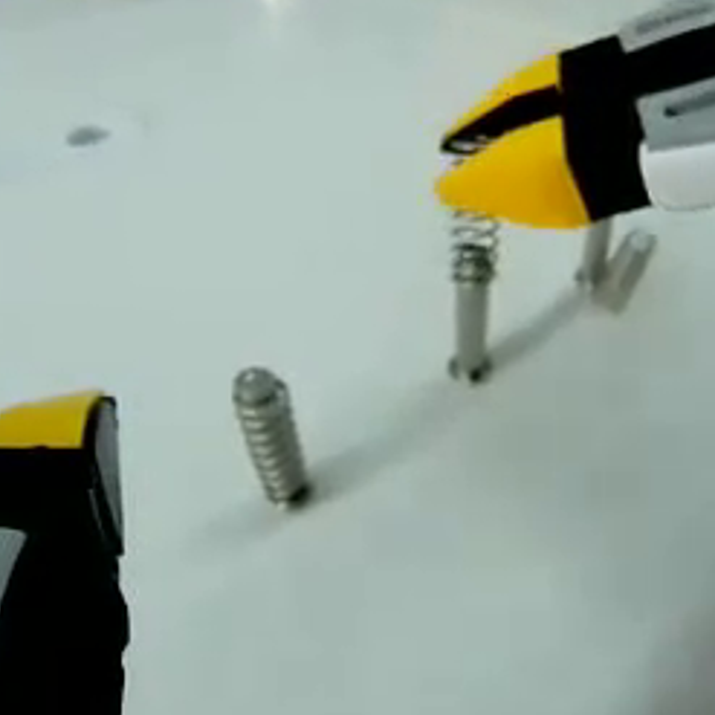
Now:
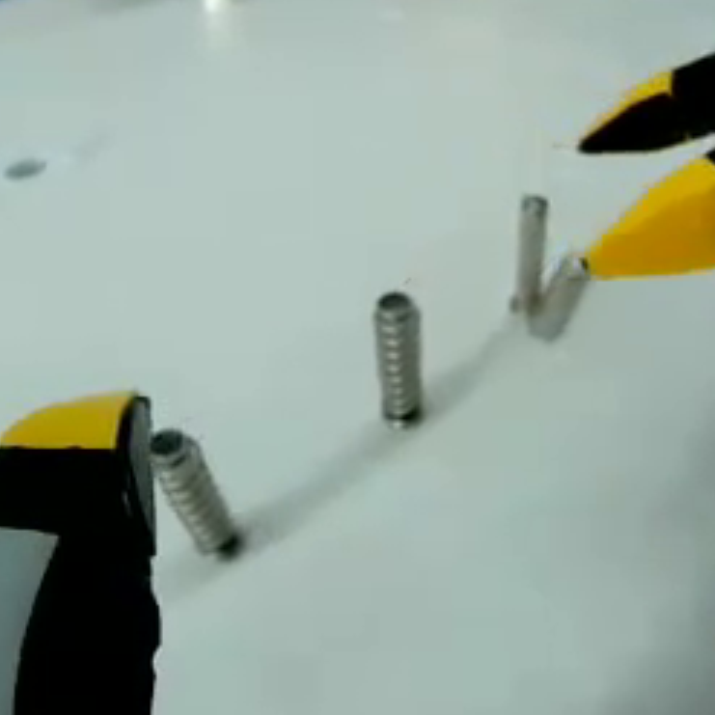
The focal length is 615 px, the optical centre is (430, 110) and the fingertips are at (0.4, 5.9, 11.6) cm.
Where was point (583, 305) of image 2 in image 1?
[643, 284]
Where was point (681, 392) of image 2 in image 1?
out of view
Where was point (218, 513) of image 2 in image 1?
[293, 461]
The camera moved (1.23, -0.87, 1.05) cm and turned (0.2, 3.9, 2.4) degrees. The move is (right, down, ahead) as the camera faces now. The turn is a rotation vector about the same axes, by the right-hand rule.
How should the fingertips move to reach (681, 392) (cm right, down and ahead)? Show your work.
Match in image 1: out of view, so can't triangulate
Depth by eye ~ 21.4 cm
Right of the camera ~ 10.1 cm
Down from the camera ~ 11.4 cm
From the fingertips = (right, down, depth) - fingertips = (10.1, 11.4, 21.4) - (0.4, 5.9, 11.6) = (9.7, 5.5, 9.8) cm
Would closing now pinch that exact spot? no
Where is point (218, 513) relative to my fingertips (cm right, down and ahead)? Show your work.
Match in image 1: (293, 461)
Lens distortion: too large to triangulate
Depth by eye ~ 14.8 cm
Right of the camera ~ -6.4 cm
Down from the camera ~ 12.2 cm
From the fingertips = (right, down, depth) - fingertips = (-6.4, 12.2, 14.8) - (0.4, 5.9, 11.6) = (-6.8, 6.3, 3.2) cm
Would closing now pinch that exact spot? no
